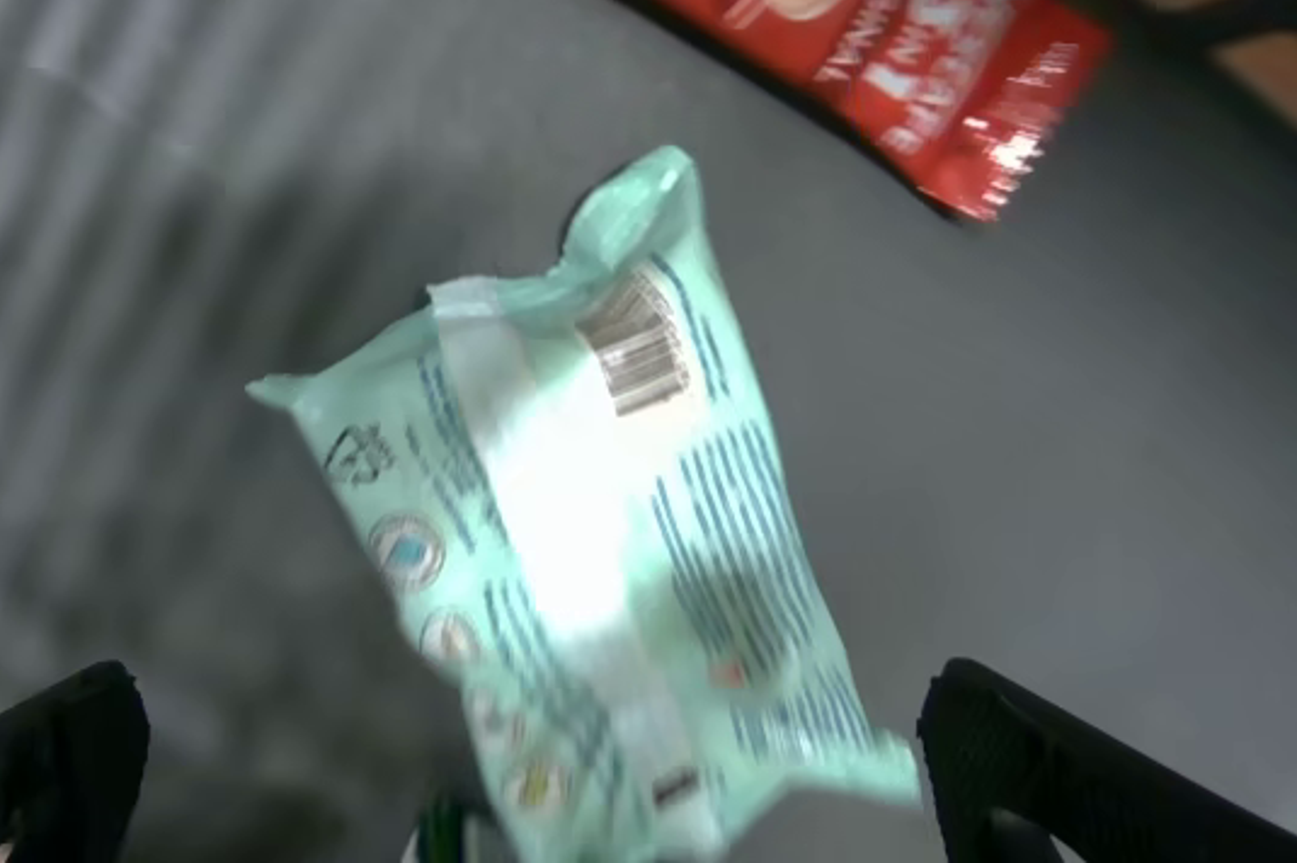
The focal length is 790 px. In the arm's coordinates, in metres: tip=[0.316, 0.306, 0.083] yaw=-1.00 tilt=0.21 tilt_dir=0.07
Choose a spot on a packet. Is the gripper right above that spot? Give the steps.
Packet: at (949, 66)
Going straight down, the gripper lands at: (499, 515)
Offset right in the picture ≈ 0.075 m
Offset up in the picture ≈ 0.083 m
Picture right, in the arm's axes = (cos(yaw), sin(yaw)) = (cos(-1.00), sin(-1.00)) = (0.540, -0.841)
Picture up, in the arm's axes = (-sin(yaw), cos(yaw)) = (0.841, 0.540)
Move = offset right * picture right + offset up * picture up = 0.075 * (0.540, -0.841) + 0.083 * (0.841, 0.540) = (0.110, -0.018) m
Target = tip + move = (0.316, 0.306) + (0.110, -0.018) = (0.426, 0.288) m
Length of the move = sqrt(0.110^2 + (-0.018)^2) = 0.111 m
Lined up (within 0.02 m)? 0.111 >= 0.02, so no
